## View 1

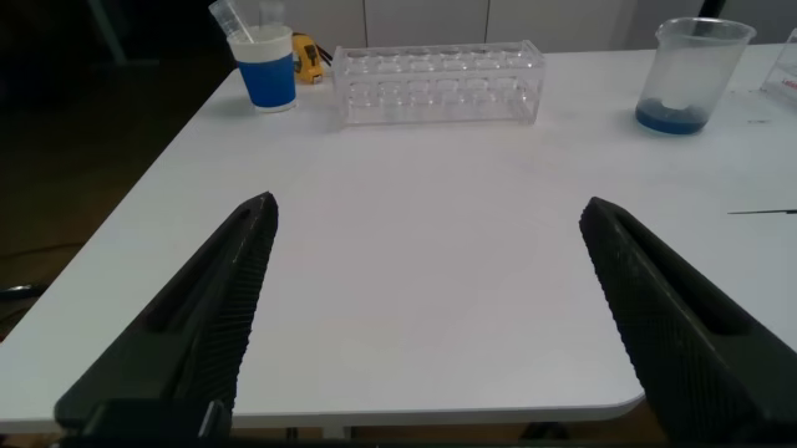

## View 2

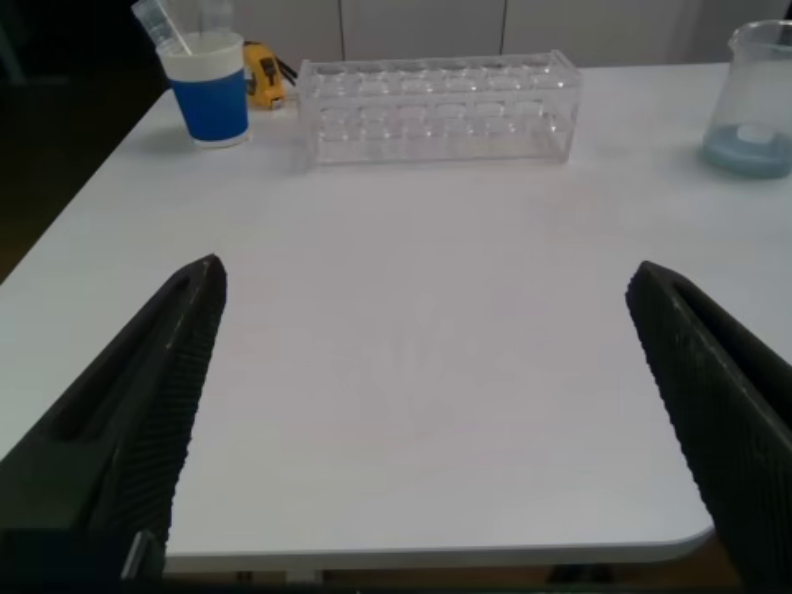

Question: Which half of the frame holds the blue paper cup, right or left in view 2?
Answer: Left

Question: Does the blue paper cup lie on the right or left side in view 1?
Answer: Left

